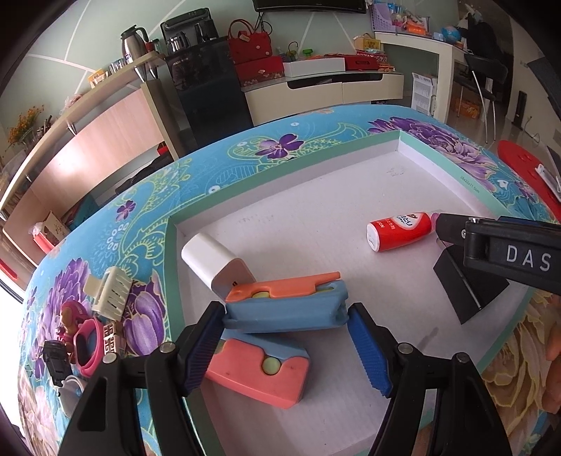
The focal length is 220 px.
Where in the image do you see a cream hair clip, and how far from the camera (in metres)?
(110,293), 0.154 metres

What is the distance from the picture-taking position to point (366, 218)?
179 millimetres

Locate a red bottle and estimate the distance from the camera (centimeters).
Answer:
[400, 232], 14.0 centimeters

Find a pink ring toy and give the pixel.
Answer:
[86,340]

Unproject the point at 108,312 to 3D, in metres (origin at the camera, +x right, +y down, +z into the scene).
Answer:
(-0.168, 0.062, 0.148)

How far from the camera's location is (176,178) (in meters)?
0.274

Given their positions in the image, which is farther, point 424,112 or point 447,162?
point 424,112

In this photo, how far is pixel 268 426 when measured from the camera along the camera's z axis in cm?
9.8

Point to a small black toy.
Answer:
[56, 361]

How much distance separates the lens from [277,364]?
10.6cm

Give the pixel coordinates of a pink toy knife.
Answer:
(259, 372)

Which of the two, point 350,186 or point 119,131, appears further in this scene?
point 119,131

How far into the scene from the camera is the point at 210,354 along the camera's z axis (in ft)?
0.294

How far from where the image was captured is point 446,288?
12.3 cm

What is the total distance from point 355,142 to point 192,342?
238mm

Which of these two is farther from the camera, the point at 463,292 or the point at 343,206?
the point at 343,206

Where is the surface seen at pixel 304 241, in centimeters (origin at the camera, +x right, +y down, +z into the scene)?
(1.6, -0.5, 17.6)

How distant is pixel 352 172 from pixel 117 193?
133.2cm

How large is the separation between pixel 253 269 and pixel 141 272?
13.2 centimetres

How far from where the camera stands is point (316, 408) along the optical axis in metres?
0.102

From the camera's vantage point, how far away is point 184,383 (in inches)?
2.37

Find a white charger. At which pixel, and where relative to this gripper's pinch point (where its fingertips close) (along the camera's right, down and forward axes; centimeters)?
(217, 263), offset (-4.0, -2.5, -0.5)
